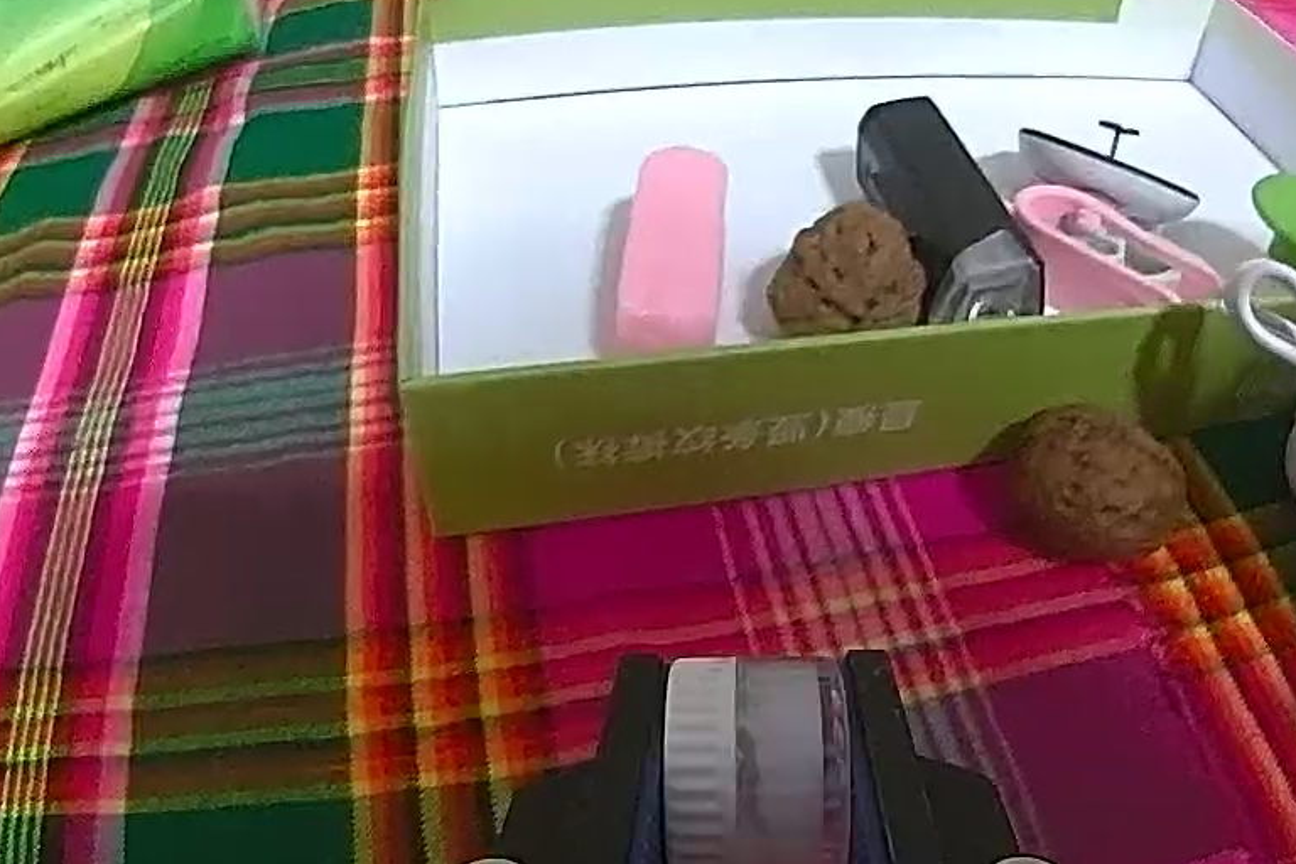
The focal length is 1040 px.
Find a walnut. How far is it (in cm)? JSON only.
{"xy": [1092, 481], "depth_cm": 15.8}
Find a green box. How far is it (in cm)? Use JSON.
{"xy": [751, 422], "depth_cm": 16.3}
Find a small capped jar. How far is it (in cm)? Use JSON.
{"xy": [755, 777], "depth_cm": 10.0}
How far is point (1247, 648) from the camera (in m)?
0.16
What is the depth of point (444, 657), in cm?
15.1
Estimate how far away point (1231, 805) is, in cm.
14.1
